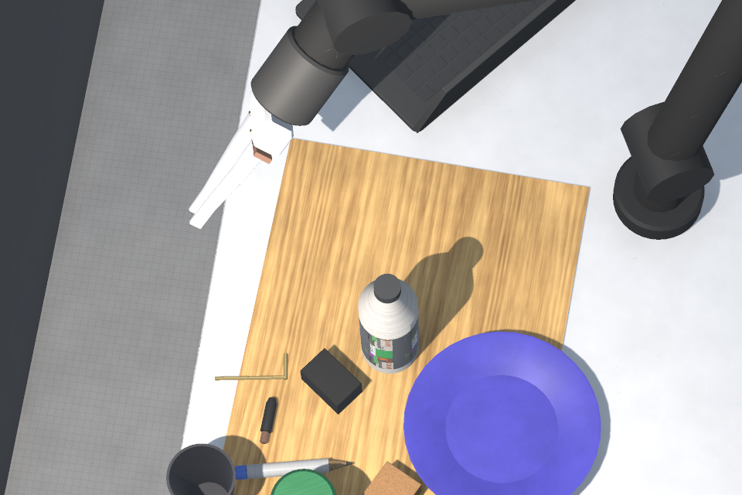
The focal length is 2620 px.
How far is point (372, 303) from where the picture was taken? 288 cm
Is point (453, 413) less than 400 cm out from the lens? Yes
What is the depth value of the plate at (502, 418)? 300 cm
